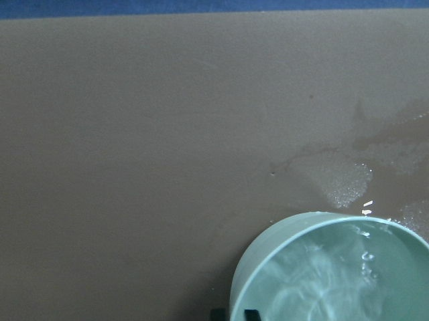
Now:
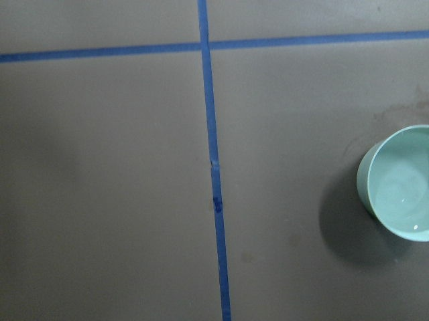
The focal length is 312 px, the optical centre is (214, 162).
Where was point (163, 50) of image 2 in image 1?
out of view
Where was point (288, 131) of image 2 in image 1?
[92, 205]
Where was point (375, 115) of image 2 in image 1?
[272, 166]
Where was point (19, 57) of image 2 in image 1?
out of view
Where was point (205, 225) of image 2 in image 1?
out of view
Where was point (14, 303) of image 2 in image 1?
out of view
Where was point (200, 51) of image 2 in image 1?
out of view
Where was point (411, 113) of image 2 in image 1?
[343, 159]
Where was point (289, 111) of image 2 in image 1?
[93, 164]
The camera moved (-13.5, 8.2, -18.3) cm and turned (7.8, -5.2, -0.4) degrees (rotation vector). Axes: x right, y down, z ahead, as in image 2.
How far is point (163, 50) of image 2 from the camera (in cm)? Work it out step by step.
Match in image 1: out of view, so can't triangulate
Estimated depth: about 34.6 cm
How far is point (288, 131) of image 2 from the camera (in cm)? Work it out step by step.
Match in image 1: (92, 205)
Lens distortion: small
With the camera's turn undone = (92, 205) rotated by (-7.8, 5.2, 0.4) degrees = (120, 247)
Disparity in x = 120 - 288 = -168 px
Pixels from centre = 120 - 214 = -94 px
Depth = (focal length * move right - pixels from centre * move ahead) / disparity = (312 * (-13.5) - (-94) * (-18.3)) / (-168) = (-4212 - 1720.2) / (-168) = -5932.2 / (-168) = 35.3 cm
